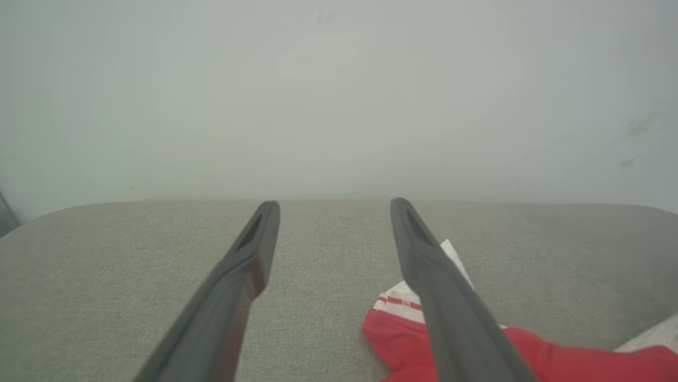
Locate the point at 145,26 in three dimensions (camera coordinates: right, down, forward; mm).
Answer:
(-309, -262, 443)

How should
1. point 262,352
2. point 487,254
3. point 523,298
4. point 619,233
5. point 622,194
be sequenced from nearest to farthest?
point 262,352 → point 523,298 → point 487,254 → point 619,233 → point 622,194

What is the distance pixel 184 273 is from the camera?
28.5 centimetres

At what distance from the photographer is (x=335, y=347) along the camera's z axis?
22.3 cm

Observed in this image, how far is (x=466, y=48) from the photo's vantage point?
1.632 feet

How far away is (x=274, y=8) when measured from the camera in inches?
17.58

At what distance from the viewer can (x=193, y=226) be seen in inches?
14.21

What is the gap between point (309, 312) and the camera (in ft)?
0.820

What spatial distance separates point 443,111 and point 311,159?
279 millimetres

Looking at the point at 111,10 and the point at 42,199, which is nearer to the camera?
the point at 111,10

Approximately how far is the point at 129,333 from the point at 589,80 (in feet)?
2.725

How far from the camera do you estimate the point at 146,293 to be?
0.263 metres

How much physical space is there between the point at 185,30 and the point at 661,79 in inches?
37.97

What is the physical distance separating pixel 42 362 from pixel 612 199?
1071 mm

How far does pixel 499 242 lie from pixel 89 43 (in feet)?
2.249

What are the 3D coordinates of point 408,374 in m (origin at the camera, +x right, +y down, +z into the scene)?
(0.046, 0.120, 0.183)

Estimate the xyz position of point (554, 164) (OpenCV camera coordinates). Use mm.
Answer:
(501, -62, 630)

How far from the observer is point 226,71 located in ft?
1.592

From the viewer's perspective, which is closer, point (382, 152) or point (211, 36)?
point (211, 36)

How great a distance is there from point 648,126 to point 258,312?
3.014 ft

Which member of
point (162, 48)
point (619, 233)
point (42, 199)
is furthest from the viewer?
point (42, 199)

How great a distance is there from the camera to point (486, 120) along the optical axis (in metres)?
0.565

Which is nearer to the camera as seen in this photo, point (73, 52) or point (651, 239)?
point (651, 239)
